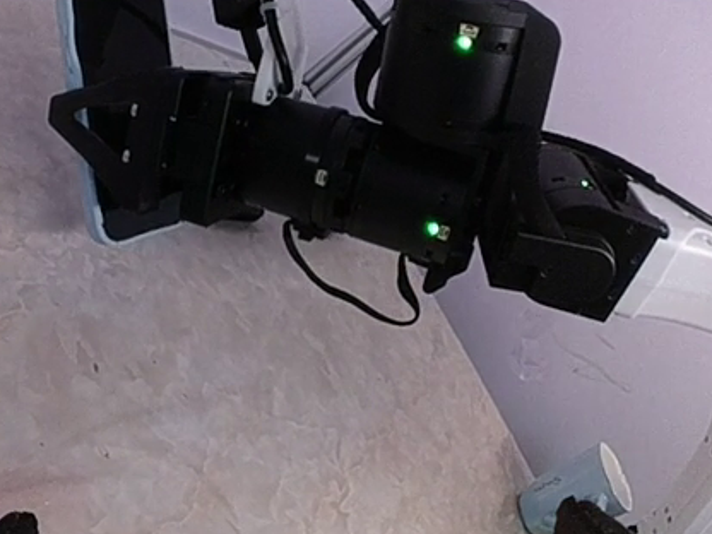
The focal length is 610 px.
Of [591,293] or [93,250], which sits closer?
[591,293]

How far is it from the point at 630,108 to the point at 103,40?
672 millimetres

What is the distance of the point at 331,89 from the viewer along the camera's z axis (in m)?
0.919

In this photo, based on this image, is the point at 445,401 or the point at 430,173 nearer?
the point at 430,173

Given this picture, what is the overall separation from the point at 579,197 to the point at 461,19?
94 millimetres

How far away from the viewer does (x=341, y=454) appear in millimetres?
437

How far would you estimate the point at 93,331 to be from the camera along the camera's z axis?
1.031ft

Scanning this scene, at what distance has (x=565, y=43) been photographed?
2.491 feet

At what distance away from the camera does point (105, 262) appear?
1.152ft

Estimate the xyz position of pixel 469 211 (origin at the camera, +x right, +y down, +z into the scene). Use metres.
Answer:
(0.049, -0.023, 0.256)

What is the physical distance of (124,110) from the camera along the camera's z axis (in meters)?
0.255

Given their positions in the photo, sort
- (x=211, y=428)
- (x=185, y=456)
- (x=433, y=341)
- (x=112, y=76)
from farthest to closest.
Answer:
(x=433, y=341)
(x=211, y=428)
(x=185, y=456)
(x=112, y=76)

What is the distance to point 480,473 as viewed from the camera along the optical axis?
600mm

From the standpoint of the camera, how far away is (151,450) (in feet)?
0.992

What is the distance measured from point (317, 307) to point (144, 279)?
7.44 inches

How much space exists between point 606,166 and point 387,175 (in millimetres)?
112

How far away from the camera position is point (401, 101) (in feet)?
0.770

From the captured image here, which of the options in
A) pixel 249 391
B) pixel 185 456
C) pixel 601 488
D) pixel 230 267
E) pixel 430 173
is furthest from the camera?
pixel 601 488

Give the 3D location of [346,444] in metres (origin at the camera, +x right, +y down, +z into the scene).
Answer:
(-0.006, 0.135, 0.449)

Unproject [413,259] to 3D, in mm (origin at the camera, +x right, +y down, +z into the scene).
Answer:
(26, -3, 272)

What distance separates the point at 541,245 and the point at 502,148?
43 mm

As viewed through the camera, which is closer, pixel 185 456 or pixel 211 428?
pixel 185 456

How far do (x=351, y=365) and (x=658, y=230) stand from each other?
32.0 cm
